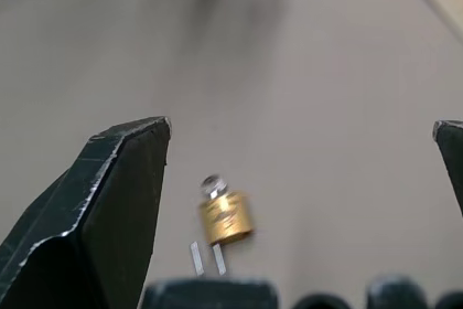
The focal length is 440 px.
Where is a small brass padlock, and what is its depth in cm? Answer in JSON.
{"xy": [226, 219], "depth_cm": 22.7}
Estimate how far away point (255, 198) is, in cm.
23.8
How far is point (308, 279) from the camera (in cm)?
21.2
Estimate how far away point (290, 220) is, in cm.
23.0
